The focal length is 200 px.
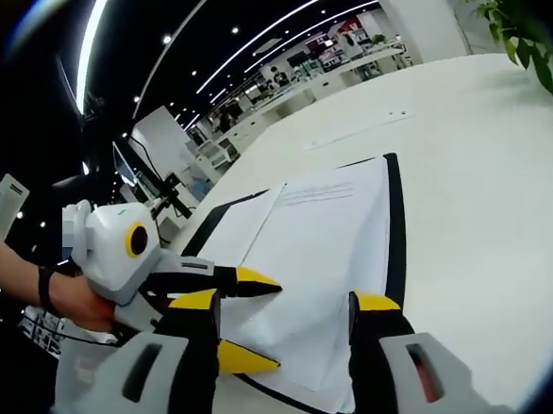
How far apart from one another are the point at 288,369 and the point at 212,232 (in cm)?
36.7

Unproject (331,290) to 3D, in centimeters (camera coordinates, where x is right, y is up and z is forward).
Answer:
(4.7, -7.3, 15.7)

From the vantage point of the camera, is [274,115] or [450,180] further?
[274,115]

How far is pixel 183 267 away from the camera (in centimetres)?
17.6

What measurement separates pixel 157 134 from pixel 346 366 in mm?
4966

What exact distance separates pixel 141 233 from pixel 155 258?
43 millimetres

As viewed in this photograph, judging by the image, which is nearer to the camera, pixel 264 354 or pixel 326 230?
pixel 264 354

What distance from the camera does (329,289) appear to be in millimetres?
160

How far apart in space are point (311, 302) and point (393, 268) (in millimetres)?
77

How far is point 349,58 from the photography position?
10.400ft

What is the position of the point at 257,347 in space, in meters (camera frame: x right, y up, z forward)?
(-0.018, -0.129, 0.150)

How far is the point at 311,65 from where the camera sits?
4317 mm

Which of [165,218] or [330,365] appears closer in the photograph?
[330,365]

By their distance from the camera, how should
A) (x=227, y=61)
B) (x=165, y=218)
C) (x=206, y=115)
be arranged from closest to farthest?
1. (x=165, y=218)
2. (x=227, y=61)
3. (x=206, y=115)

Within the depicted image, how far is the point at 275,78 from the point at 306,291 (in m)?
5.946

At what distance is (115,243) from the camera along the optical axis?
0.340ft

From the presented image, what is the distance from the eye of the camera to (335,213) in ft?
0.760

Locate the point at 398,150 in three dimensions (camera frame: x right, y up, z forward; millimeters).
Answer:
(185, 87, 254)

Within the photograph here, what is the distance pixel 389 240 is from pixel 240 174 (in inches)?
22.38

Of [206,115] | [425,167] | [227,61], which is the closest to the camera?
[425,167]

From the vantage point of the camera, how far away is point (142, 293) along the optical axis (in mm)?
132

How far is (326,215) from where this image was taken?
24.0 cm

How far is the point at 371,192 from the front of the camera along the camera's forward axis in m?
0.219
